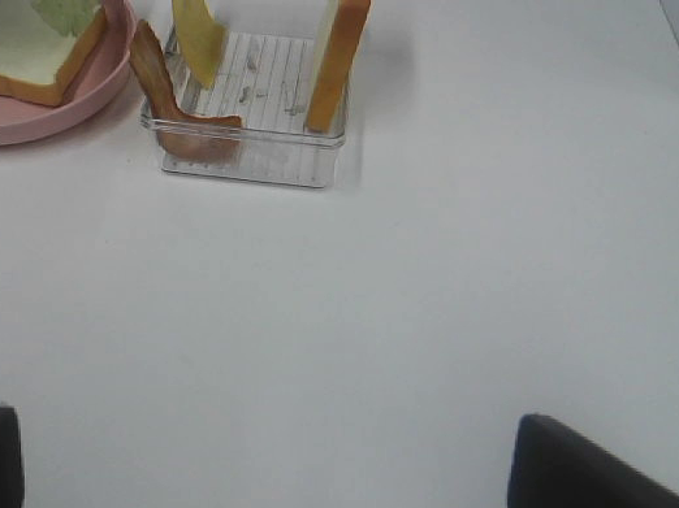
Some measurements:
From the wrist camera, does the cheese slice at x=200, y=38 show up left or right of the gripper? Left
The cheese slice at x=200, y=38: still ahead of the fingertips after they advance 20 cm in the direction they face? Yes
